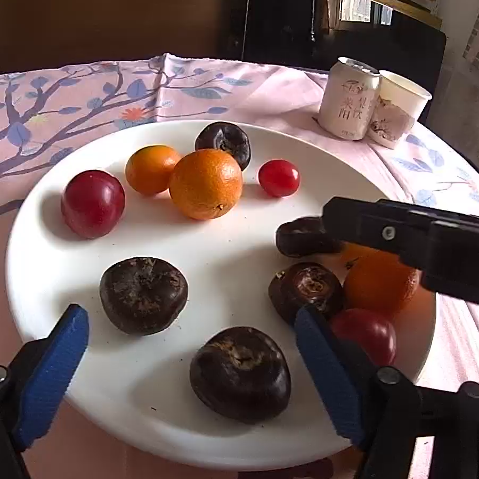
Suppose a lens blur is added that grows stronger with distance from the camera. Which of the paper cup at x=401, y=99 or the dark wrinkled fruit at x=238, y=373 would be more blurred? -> The paper cup.
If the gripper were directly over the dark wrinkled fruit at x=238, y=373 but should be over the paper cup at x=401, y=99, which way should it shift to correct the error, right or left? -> Right.
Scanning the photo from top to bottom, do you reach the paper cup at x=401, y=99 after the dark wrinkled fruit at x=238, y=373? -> No.
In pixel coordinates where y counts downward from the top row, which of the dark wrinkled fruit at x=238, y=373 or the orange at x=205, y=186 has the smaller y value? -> The orange.
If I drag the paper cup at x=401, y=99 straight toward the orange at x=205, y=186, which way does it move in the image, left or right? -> Left.
